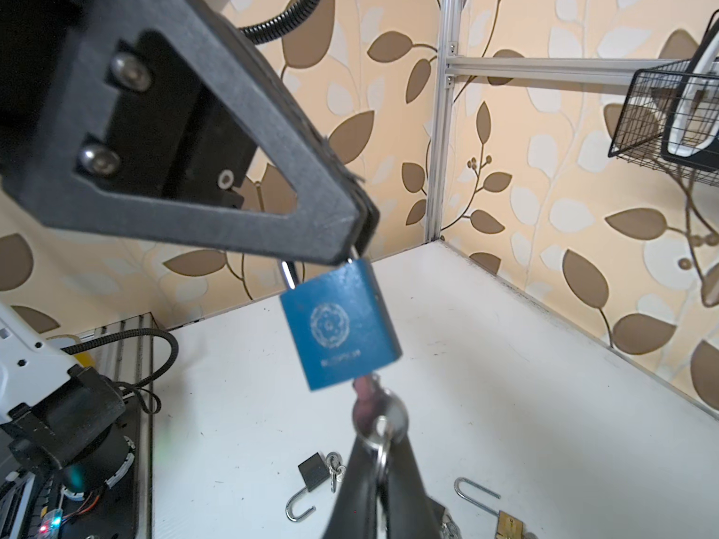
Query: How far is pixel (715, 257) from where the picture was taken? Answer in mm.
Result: about 409 mm
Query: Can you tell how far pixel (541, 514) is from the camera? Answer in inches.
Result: about 14.0 in
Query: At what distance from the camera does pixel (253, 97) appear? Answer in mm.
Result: about 72 mm
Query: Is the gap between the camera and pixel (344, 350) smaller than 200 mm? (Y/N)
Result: Y
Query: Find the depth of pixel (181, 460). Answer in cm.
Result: about 43.9 cm
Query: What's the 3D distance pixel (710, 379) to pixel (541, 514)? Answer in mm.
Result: about 360 mm
